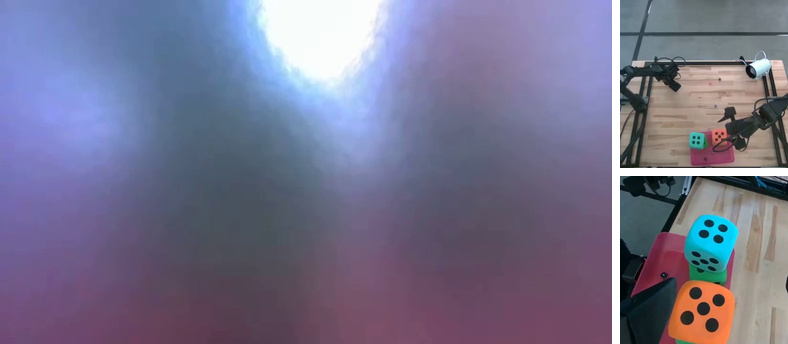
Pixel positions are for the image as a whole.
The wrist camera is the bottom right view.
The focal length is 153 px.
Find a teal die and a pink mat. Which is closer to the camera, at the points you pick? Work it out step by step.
Teal die: at (711, 241), depth ~ 24.9 cm
Pink mat: at (663, 264), depth ~ 38.3 cm
Comparison: 24.9 < 38.3
Closer: teal die
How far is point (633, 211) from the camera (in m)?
1.47
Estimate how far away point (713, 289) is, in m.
0.21
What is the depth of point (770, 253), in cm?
45.0
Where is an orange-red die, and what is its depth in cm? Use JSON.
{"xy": [703, 311], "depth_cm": 19.6}
